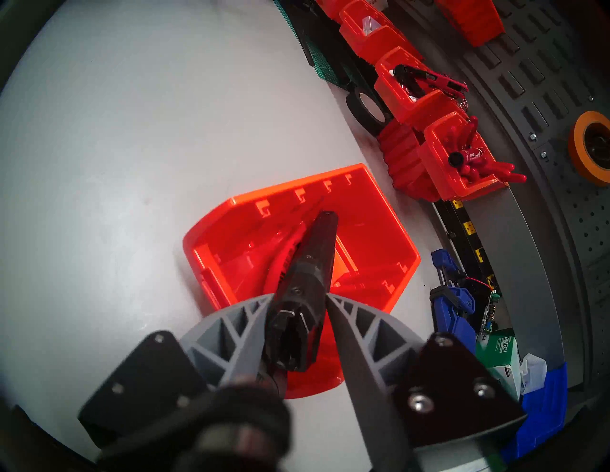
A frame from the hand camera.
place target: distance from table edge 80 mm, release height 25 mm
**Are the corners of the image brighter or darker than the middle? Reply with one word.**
Darker

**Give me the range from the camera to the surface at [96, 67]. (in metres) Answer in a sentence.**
The surface at [96, 67] lies at roughly 0.161 meters from the camera.

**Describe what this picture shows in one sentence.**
A gripper with grey fingers is over a red-orange bin on a pale work surface, with more red bins, rolls of tape and assorted parts along a grey perforated panel.

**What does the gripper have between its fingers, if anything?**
It is holding a dark, elongated tool-like object.

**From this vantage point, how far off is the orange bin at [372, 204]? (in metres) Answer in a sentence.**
By my estimate, the orange bin at [372, 204] is 0.202 meters from the camera.

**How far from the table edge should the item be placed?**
It should be placed 80 mm from the table edge.

